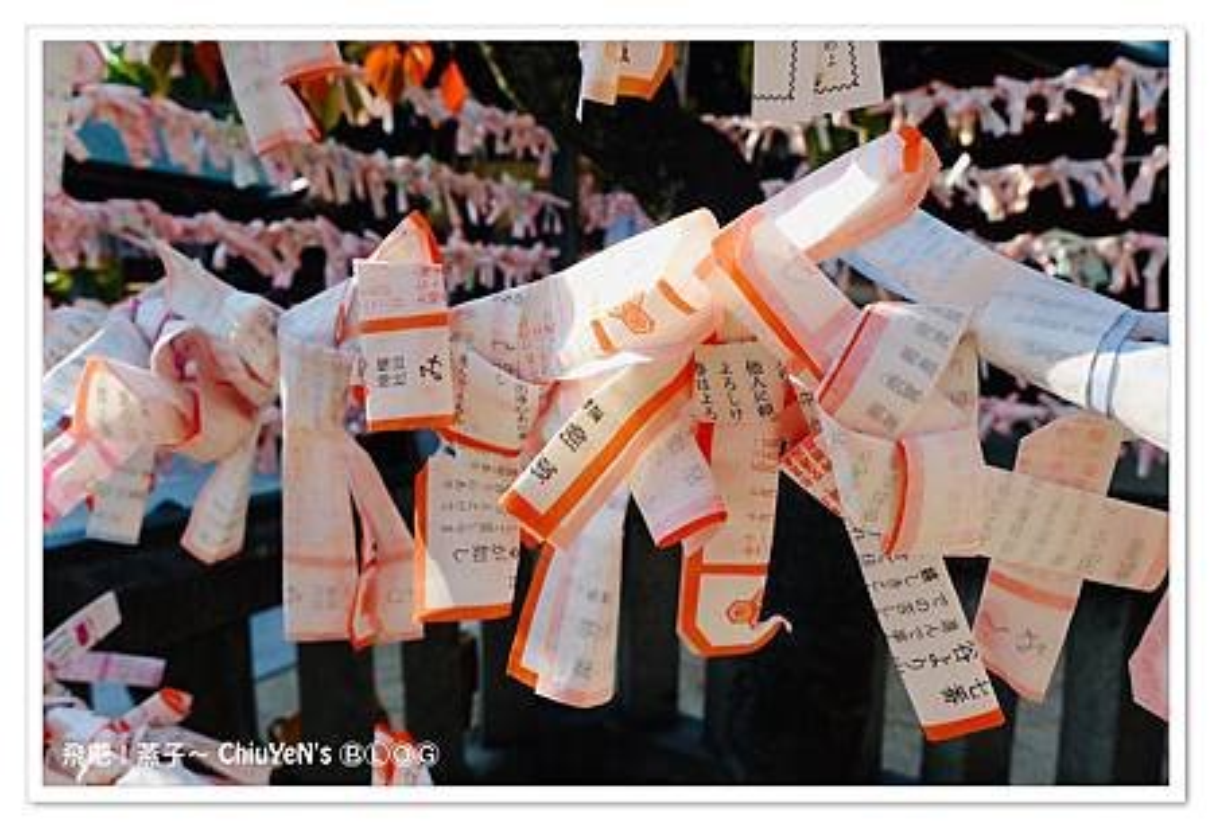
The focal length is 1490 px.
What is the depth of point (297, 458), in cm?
54.3
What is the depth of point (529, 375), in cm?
49.3
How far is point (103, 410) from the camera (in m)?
0.536
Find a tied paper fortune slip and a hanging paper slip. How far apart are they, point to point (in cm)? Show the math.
Tied paper fortune slip: pixel (273, 87), depth ≈ 58.9 cm
Hanging paper slip: pixel (814, 79), depth ≈ 51.4 cm
Gap across the image ≈ 20.4 cm
Depth gap = 58.9 - 51.4 = 7.5 cm
Total distance = √(gap across the image² + depth gap²) = √(20.4² + 7.5²) = 21.7 cm
